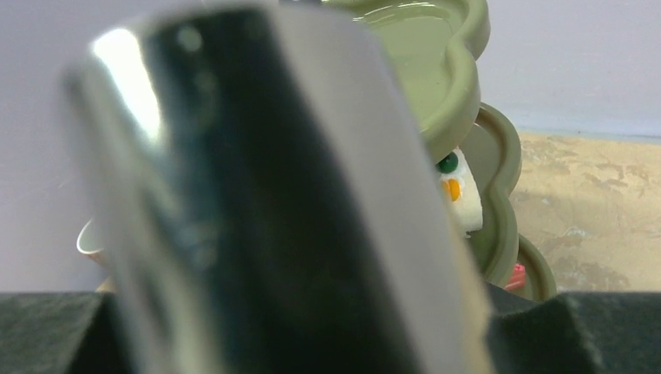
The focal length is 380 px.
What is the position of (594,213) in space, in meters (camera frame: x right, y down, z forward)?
(0.269, 0.027, 0.366)

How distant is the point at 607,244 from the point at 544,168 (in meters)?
0.113

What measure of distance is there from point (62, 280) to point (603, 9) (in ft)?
2.499

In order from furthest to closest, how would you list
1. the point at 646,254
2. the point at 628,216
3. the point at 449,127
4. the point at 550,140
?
1. the point at 550,140
2. the point at 628,216
3. the point at 646,254
4. the point at 449,127

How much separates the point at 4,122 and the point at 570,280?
659mm

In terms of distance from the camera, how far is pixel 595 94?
42.7 centimetres

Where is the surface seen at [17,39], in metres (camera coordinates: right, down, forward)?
(-0.382, -0.180, 0.477)

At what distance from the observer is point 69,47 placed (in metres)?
0.521

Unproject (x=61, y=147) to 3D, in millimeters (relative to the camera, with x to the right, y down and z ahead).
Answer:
(-369, -55, 531)

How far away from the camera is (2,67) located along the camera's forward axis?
47.0 centimetres

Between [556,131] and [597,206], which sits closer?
[597,206]

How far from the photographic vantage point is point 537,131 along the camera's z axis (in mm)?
466

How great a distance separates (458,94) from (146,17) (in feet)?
1.932

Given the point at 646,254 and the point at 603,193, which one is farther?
the point at 603,193

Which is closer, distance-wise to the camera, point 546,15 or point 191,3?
point 546,15

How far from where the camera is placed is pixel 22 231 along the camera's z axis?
514mm

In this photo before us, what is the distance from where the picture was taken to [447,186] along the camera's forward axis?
226mm

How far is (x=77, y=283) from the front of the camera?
0.574 meters

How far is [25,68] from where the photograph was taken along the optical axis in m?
0.488

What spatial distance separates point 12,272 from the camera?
0.511 m

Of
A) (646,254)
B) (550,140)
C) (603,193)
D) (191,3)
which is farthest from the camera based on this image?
(191,3)

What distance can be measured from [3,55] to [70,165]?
151mm

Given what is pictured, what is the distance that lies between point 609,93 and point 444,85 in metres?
0.363
